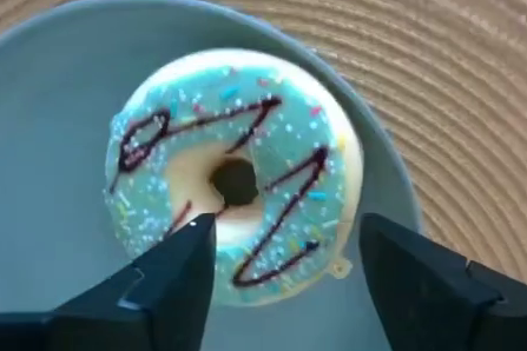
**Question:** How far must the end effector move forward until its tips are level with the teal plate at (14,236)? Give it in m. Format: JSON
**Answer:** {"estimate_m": 0.039}

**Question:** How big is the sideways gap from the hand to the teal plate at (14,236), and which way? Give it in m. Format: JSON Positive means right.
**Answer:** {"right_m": -0.109}

